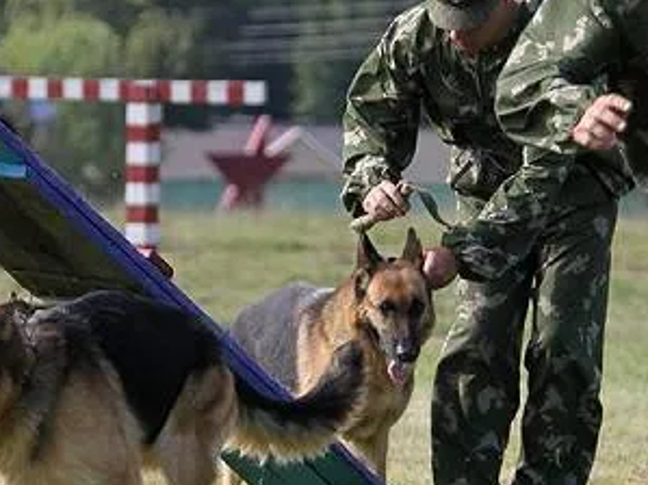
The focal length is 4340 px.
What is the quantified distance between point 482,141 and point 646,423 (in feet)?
24.7

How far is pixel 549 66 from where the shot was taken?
11.5 meters

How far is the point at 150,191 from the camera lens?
1277 inches

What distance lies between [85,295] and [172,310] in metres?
0.28

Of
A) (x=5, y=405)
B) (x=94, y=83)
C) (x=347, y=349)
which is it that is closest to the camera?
(x=5, y=405)

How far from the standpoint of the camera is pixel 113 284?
1304cm

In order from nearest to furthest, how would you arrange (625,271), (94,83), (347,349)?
1. (347,349)
2. (94,83)
3. (625,271)

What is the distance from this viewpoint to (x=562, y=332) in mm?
15380

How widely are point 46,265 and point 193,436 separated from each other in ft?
4.89

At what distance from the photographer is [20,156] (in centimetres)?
1223

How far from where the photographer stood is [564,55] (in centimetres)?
1154

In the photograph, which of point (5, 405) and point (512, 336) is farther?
point (512, 336)

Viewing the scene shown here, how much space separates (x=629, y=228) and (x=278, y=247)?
883 centimetres

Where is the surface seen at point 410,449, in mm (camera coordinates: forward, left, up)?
(21598, -431, -1030)

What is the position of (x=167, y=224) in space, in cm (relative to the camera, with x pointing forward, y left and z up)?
(6508, 234, 28)

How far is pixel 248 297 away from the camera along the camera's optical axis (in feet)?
122

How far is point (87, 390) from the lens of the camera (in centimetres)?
1152

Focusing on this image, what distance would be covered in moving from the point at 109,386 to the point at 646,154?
170 cm

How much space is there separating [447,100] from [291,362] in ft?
6.28

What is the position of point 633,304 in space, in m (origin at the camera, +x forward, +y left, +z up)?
(37.59, -2.69, -0.54)

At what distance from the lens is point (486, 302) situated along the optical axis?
15.5m

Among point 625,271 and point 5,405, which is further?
point 625,271

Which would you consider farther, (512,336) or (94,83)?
(94,83)
